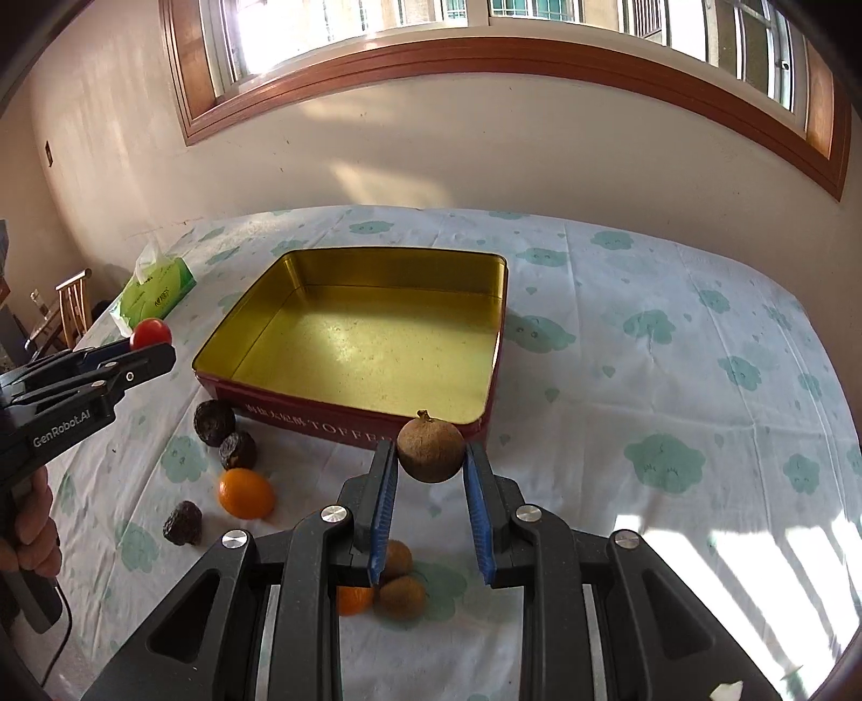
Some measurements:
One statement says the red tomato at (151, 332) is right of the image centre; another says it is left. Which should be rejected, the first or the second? the first
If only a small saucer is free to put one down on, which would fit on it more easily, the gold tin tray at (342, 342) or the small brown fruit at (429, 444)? the small brown fruit
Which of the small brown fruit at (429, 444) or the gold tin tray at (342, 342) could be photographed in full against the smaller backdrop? the small brown fruit
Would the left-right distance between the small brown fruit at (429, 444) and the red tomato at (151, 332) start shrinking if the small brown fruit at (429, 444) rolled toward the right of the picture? no
